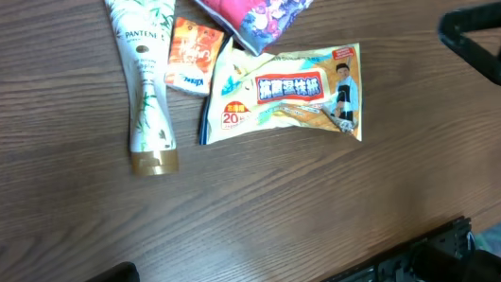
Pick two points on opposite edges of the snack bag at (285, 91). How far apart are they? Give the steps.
True size ~ 18.8 cm
Edges: (212, 91), (361, 91)
Size in pixels = 361 - 212 = 149 px
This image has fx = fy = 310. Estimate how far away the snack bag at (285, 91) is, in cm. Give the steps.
Depth = focal length * true size / size in pixels = 310 * 18.8 / 149 = 39.1 cm
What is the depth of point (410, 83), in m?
0.52
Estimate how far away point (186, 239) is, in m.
0.40
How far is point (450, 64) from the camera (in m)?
0.56
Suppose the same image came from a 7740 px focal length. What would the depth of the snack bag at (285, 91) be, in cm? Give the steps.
Depth = focal length * true size / size in pixels = 7740 * 18.8 / 149 = 976.6 cm
